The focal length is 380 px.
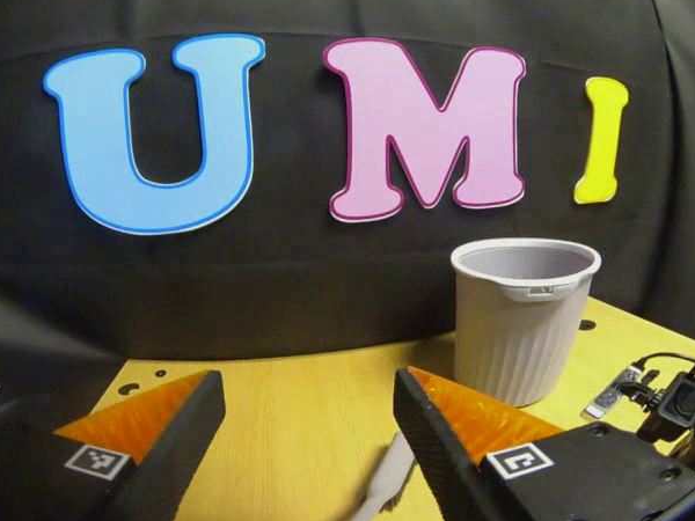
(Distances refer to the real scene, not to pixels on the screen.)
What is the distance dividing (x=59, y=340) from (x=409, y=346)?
65.3cm

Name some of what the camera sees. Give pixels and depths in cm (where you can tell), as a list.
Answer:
- broom (375, 494)
- desktop (286, 431): 49.5 cm
- bin (524, 315): 42.5 cm

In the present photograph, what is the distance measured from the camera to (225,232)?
480mm

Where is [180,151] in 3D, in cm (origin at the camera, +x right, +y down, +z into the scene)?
(-21.2, -15.4, 41.6)

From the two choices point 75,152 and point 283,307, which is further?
point 283,307

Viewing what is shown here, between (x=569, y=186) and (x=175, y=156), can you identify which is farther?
(x=569, y=186)

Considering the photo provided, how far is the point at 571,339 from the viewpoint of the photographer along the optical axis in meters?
0.464

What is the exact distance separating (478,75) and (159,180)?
48.2 centimetres

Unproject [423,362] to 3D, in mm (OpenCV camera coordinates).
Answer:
(140, 216, 650)

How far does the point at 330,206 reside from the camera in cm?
49.4

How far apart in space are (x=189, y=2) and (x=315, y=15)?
175 millimetres

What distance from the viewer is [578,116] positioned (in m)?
0.529

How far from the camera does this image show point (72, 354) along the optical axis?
1.720 feet

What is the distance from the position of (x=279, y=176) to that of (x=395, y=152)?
0.162m

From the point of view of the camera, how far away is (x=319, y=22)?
0.387 metres

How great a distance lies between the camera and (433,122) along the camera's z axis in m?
0.466

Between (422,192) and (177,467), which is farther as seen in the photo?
(422,192)

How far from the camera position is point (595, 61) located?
494 mm
